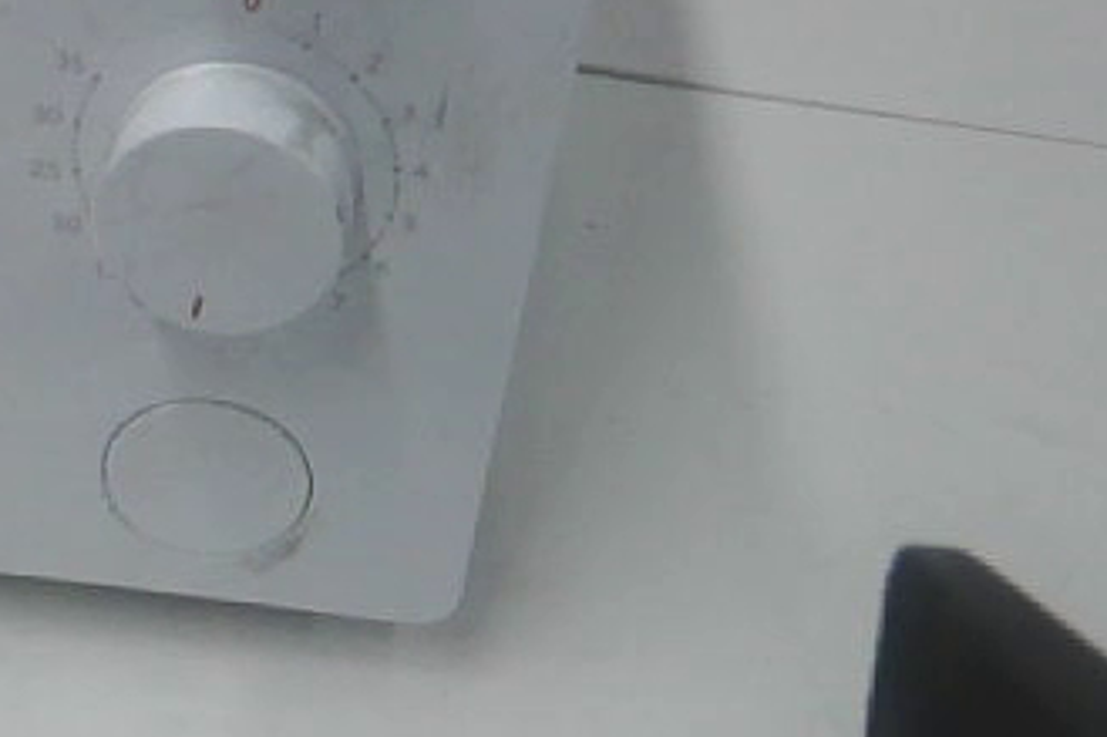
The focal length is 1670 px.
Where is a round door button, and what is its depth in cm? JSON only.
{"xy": [210, 476], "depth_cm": 28.0}
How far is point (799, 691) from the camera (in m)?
0.316
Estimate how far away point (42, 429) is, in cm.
27.7
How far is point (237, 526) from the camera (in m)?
0.286
